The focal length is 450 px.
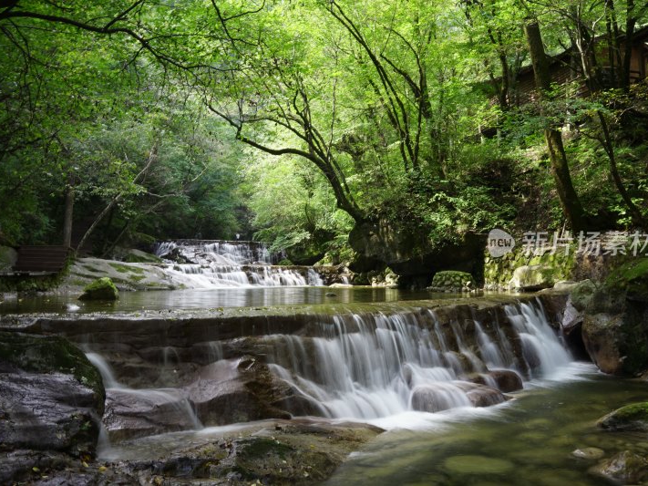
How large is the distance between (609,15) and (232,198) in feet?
84.0

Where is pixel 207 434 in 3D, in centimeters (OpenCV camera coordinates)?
(-126, 207, 483)

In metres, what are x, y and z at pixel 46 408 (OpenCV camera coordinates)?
(-2.46, 1.46, 3.95)

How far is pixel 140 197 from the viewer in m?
24.9

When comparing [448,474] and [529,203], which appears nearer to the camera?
[448,474]

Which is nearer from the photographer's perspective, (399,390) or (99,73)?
(399,390)

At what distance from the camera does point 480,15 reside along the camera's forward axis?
1456 cm

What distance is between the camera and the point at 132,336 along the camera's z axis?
568cm

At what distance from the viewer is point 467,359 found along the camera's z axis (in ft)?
25.9

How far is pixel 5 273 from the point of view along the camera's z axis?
426 inches

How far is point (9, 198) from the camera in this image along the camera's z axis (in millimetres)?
14595

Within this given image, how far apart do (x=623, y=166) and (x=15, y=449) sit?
15922 mm

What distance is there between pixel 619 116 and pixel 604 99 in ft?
3.41

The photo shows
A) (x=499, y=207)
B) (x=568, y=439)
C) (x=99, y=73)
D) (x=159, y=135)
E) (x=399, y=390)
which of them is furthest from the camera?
(x=159, y=135)

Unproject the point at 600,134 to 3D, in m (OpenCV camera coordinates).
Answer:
(9.04, -3.55, 14.56)

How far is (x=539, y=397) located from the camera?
703 cm

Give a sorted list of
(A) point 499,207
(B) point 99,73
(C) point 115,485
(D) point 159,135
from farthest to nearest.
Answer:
(D) point 159,135 > (A) point 499,207 > (B) point 99,73 > (C) point 115,485

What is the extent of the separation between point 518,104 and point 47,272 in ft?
63.9

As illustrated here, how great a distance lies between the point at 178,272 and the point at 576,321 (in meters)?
14.2

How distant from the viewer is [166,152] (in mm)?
22979

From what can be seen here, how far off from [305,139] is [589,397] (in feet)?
38.1

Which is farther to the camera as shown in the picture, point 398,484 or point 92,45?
point 92,45

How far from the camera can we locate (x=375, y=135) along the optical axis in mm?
18931
